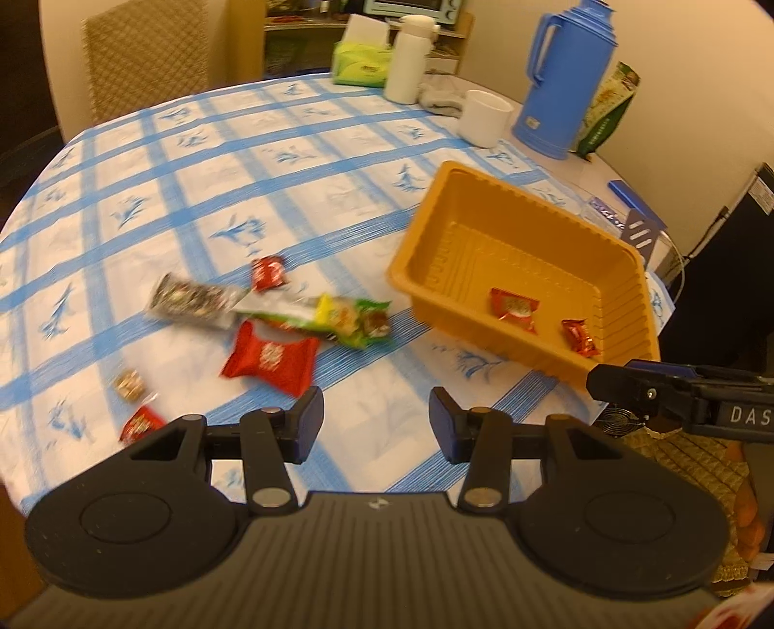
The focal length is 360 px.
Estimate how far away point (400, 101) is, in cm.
62.2
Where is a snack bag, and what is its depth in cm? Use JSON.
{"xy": [607, 112], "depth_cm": 56.1}
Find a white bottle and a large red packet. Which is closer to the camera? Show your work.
White bottle: at (409, 58), depth ≈ 55.1 cm
Large red packet: at (271, 358), depth ≈ 25.1 cm
Compare the depths: 25.1 < 55.1
Closer to the camera: large red packet
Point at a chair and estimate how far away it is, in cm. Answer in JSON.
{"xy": [145, 58], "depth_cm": 77.1}
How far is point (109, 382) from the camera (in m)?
0.233
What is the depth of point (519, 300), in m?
0.323
